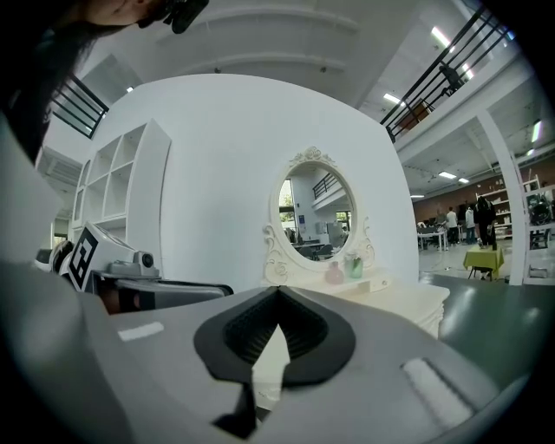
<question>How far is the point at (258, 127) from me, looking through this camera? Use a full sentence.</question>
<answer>The point at (258, 127) lies at roughly 75.2 cm from the camera.</answer>
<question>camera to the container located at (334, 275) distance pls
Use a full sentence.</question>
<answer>The container located at (334, 275) has a depth from the camera of 60.3 cm.</answer>
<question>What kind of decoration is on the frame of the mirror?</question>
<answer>Ornate carved scrolls and flowers</answer>
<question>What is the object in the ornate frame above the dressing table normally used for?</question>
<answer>It is a mirror, used for looking at your own reflection.</answer>
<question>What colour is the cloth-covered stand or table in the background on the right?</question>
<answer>Yellow-green</answer>
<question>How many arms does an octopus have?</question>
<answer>Eight</answer>
